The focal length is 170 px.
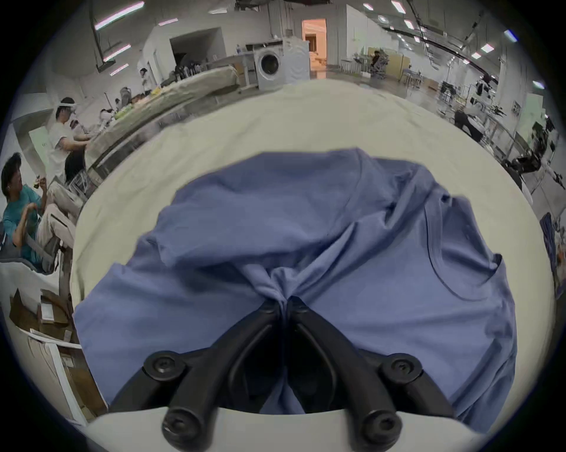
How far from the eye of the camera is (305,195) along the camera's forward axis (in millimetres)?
138

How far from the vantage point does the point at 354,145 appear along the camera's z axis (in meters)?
0.213

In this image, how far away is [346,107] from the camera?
12.55 inches

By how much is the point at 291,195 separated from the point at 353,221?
55 mm

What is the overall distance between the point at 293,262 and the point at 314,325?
5.2 cm

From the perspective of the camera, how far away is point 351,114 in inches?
11.49

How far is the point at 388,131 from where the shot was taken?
9.66 inches

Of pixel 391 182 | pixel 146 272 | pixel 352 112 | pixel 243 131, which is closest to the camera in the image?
pixel 146 272

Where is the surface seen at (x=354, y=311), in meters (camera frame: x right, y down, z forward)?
(0.048, 0.057, 0.097)

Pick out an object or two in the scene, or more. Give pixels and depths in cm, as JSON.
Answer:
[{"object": "blue cloth", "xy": [284, 292], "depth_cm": 10.3}]

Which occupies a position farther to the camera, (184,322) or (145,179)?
(145,179)

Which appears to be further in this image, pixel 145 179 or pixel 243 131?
pixel 243 131

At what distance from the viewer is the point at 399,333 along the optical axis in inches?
3.24

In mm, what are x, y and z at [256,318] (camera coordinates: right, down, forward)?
(-14, 47, 77)

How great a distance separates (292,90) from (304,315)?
614 millimetres

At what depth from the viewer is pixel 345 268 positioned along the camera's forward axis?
0.113 meters

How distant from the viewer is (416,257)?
110mm

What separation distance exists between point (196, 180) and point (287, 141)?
0.142 metres
